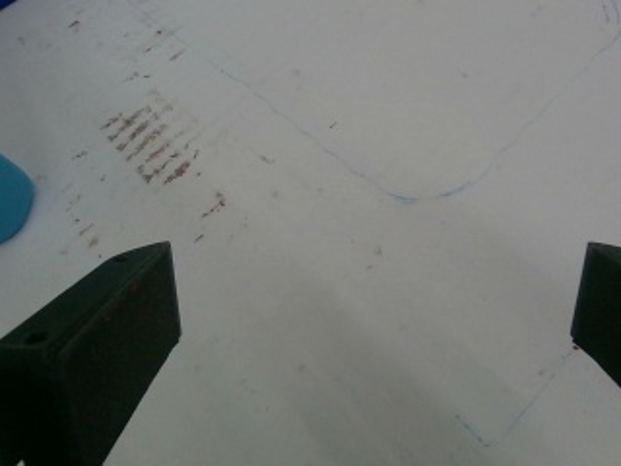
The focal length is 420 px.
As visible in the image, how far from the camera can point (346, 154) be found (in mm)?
210

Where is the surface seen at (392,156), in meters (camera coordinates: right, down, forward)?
(0.041, -0.037, 0.204)

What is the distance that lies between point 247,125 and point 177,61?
0.266 ft

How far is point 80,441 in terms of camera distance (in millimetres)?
64

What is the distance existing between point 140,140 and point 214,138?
4.6cm

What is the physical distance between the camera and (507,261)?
0.17m

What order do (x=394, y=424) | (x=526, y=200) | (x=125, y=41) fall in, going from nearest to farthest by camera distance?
(x=394, y=424), (x=526, y=200), (x=125, y=41)

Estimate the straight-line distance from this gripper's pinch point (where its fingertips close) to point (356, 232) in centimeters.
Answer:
7.8

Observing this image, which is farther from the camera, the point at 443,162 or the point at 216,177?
the point at 216,177

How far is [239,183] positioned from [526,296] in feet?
0.47

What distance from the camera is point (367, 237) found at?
18.7cm

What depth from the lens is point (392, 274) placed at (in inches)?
6.93

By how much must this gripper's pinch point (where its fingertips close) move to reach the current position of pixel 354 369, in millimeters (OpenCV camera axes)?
(1, 46, 50)

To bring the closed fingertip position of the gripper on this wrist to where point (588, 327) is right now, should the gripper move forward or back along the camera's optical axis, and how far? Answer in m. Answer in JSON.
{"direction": "back", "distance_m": 0.026}

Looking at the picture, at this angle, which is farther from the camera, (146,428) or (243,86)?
(243,86)

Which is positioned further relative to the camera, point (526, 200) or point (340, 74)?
point (340, 74)

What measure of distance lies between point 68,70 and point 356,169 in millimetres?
219

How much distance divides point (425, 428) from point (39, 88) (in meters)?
0.31

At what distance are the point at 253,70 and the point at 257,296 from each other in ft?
0.47

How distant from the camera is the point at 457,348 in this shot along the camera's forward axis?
6.18 inches

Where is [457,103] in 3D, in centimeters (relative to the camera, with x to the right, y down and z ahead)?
(7.5, -6.6, 21.1)

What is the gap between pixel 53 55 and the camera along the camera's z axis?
30.4 cm

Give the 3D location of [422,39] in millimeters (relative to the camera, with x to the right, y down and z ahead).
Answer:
(64, -111, 237)

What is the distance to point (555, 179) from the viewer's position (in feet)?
0.59

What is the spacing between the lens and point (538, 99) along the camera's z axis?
20.1cm

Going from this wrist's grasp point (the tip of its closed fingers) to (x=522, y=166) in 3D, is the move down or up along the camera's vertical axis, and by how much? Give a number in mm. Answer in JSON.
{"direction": "up", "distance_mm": 37}

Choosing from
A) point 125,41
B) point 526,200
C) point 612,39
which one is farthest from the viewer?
point 125,41
